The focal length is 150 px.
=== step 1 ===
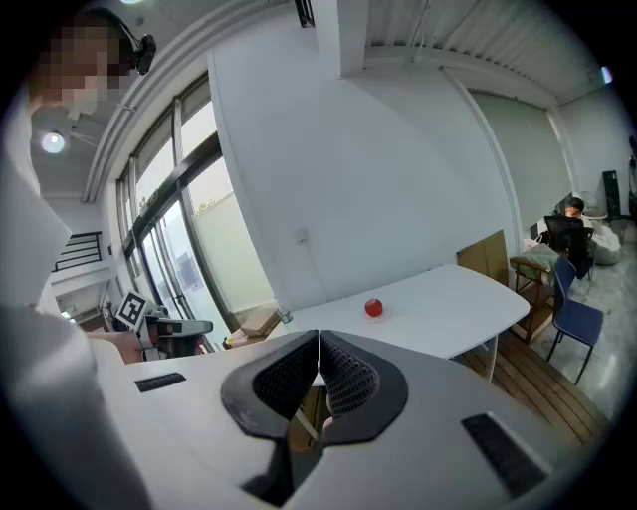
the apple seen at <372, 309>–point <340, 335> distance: 56.4 centimetres
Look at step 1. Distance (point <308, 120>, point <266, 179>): 53.6 centimetres
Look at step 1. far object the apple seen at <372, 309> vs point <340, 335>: the apple seen at <372, 309>
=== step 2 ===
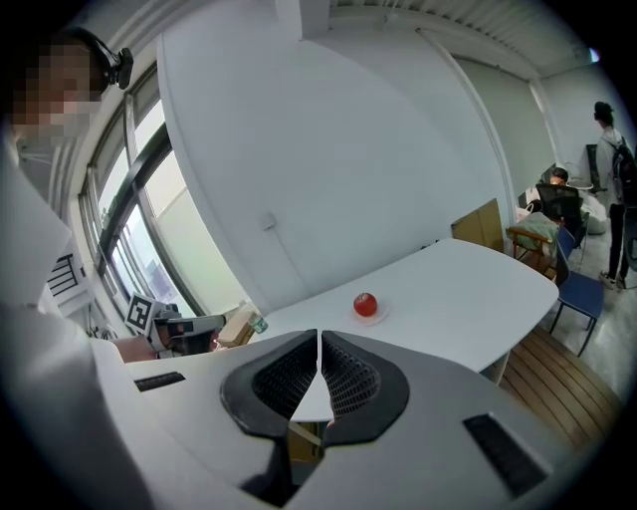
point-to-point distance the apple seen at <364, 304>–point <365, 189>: 60.0 centimetres
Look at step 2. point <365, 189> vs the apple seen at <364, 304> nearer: the apple seen at <364, 304>
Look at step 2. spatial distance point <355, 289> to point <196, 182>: 107.3 centimetres
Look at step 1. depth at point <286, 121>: 87.8 centimetres
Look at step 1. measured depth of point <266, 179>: 96.3 centimetres
